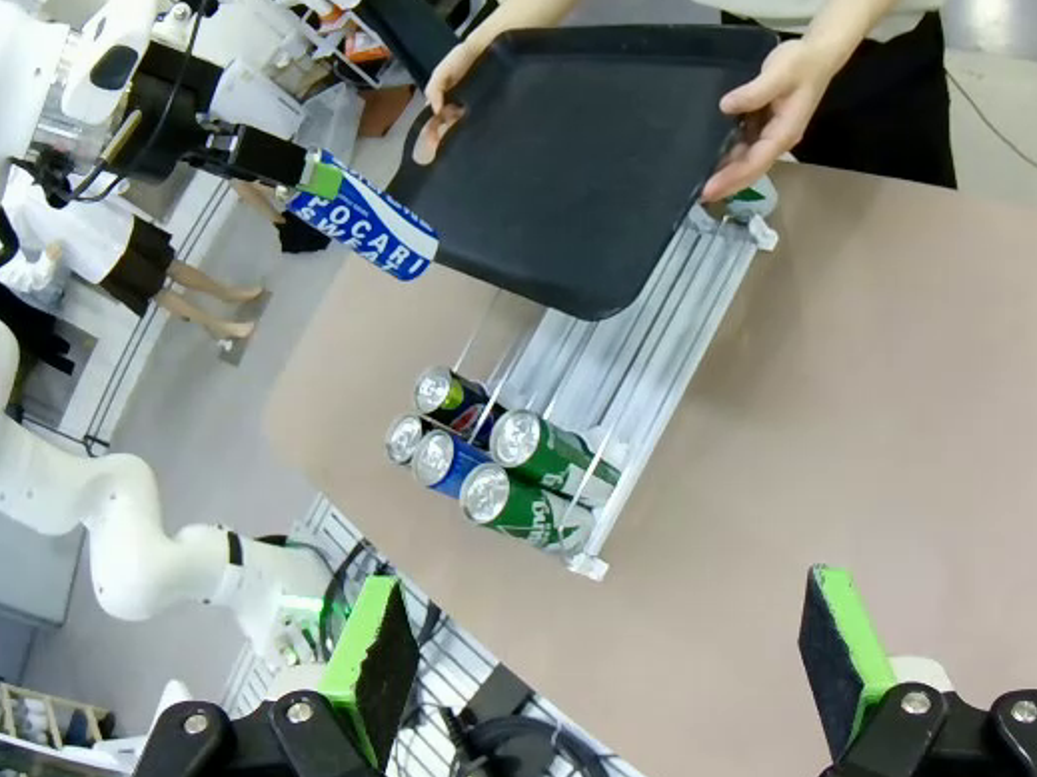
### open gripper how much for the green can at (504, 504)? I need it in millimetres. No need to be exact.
around 46 mm

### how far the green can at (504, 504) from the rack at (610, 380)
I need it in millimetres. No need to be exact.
around 211 mm

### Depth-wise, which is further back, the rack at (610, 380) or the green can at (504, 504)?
the rack

